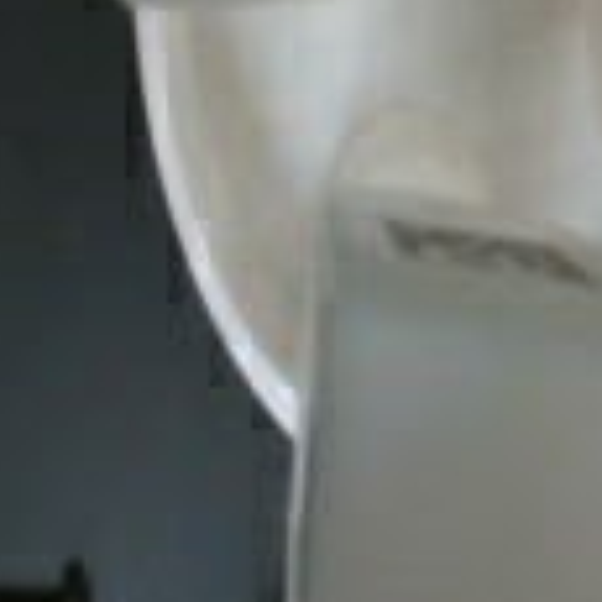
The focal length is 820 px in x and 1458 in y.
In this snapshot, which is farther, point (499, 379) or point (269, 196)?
point (269, 196)

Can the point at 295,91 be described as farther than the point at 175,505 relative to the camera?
No

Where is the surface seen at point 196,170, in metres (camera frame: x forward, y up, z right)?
(0.135, 0.012, -0.017)

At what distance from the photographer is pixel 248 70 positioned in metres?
0.15

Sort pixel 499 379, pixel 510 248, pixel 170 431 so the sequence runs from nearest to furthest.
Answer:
pixel 499 379
pixel 510 248
pixel 170 431

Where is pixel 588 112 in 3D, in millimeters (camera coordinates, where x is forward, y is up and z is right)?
(145, 19, 52)

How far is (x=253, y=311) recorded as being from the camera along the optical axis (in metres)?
0.14

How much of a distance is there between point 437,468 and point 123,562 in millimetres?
131

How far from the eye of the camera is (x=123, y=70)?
0.16m

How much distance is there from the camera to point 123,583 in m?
0.18

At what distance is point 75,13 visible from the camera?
0.15 meters

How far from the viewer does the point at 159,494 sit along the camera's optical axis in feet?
0.57

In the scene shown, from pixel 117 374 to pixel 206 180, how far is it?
0.04 m

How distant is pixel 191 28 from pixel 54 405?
5.5 centimetres

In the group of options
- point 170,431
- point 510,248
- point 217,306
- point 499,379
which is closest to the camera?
point 499,379

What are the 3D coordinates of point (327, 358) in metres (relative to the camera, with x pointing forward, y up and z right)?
(0.055, -0.002, 0.002)

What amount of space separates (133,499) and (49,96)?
1.89 inches

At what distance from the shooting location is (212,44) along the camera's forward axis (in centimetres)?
14.5

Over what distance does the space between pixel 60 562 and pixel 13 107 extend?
54mm

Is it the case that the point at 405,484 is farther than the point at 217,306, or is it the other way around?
the point at 217,306

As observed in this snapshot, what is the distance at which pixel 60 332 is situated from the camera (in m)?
0.17

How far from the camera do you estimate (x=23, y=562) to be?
0.18 meters
